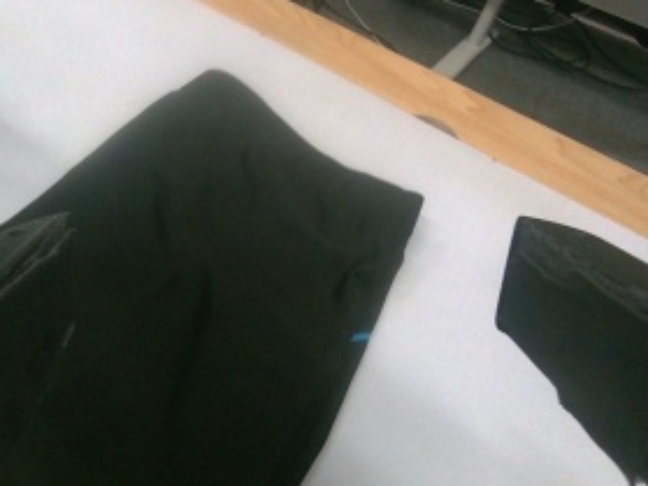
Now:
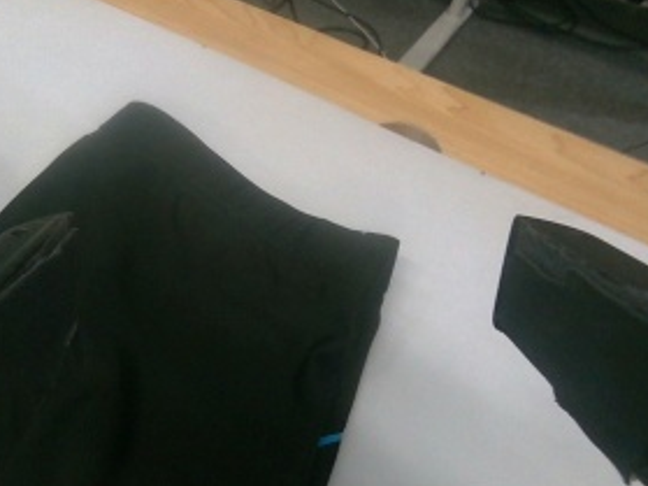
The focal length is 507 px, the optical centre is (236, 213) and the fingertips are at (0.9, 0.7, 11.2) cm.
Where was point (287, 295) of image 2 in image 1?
[332, 228]
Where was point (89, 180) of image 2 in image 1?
[174, 126]
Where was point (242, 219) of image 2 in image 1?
[299, 167]
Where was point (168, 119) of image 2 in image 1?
[240, 85]
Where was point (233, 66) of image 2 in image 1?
[288, 53]
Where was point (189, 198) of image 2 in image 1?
[256, 147]
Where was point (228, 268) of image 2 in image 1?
[286, 203]
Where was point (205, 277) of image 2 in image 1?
[267, 208]
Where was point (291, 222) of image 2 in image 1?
[338, 173]
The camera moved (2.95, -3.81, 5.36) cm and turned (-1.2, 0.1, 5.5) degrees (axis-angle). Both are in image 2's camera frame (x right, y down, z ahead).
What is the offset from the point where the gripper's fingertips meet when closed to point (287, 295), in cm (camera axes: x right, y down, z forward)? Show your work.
Same point in image 1: (332, 228)
Lens distortion: small
Without the rotation = (332, 228) rotated by (1.2, -0.1, -5.5) degrees = (332, 208)
Disparity in y = 208 - 295 = -87 px
Pixels from centre = 208 - 213 = -5 px
Depth = (focal length × move down - pixels from centre × move ahead) / disparity = (507 × (-3.81) - (-5) × 5.36) / (-87) = (-1931.67 - (-26.8)) / (-87) = -1904.87 / (-87) = 21.9 cm
Right of the camera = (x - centre x) × depth / focal length = (287 - 236) × 21.9 / 507 = 2.2 cm
Down from the camera = (y - centre y) × depth / focal length = (295 - 213) × 21.9 / 507 = 3.5 cm
From the fingertips = (right, down, depth) - fingertips = (2.2, 3.5, 21.9) - (0.9, 0.7, 11.2) = (1.3, 2.8, 10.7) cm
Between the fingers? no
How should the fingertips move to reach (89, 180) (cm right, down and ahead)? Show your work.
Same point in image 1: (174, 126)
Lens distortion: small
Without the rotation = (174, 126) rotated by (1.2, -0.1, -5.5) degrees = (164, 121)
Disparity in x = 164 - 89 = 75 px
Pixels from centre = 164 - 236 = -72 px
Depth = (focal length × move right - pixels from centre × move ahead) / disparity = (507 × 2.95 - (-72) × 5.36) / 75 = (1495.65 - (-385.92)) / 75 = 1881.57 / 75 = 25.1 cm
Right of the camera = (x - centre x) × depth / focal length = (89 - 236) × 25.1 / 507 = -7.3 cm
Down from the camera = (y - centre y) × depth / focal length = (180 - 213) × 25.1 / 507 = -1.6 cm
From the fingertips = (right, down, depth) - fingertips = (-7.3, -1.6, 25.1) - (0.9, 0.7, 11.2) = (-8.2, -2.3, 13.9) cm
Between the fingers? no
